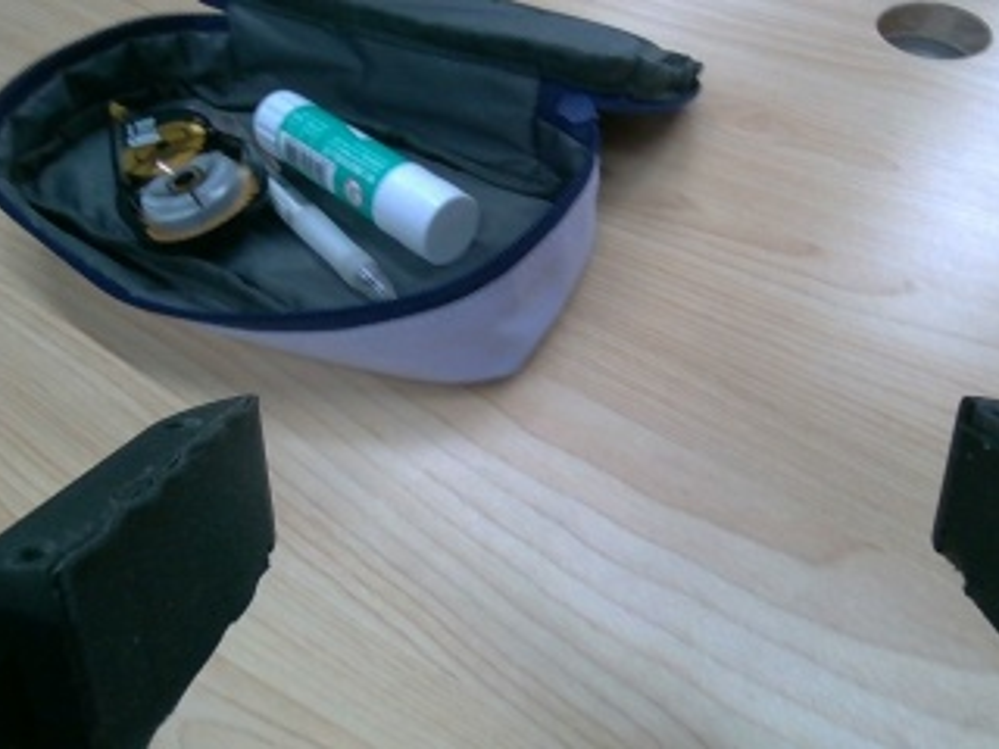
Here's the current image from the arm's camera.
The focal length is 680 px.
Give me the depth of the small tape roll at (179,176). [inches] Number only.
9.1
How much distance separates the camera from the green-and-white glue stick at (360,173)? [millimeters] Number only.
228
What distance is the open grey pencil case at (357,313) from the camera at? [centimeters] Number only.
18.0
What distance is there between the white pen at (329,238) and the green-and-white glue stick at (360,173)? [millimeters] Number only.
24
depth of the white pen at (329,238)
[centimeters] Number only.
22.7
